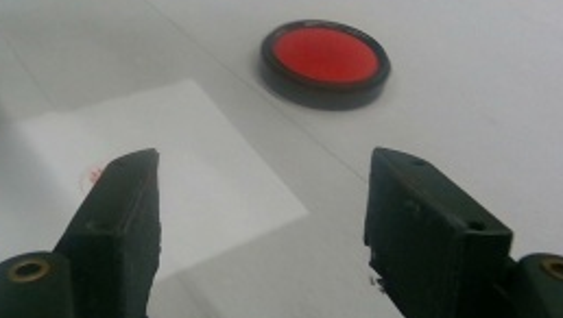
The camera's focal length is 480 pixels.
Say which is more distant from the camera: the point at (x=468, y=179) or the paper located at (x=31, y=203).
the point at (x=468, y=179)
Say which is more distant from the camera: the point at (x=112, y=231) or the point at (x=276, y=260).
the point at (x=276, y=260)
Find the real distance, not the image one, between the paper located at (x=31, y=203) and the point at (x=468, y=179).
approx. 18.4 cm
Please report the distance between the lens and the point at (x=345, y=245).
approx. 18.4 cm
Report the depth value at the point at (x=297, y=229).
approx. 18.5 cm
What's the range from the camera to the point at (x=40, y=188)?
approx. 18.0 cm
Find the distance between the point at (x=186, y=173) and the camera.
approx. 19.7 cm
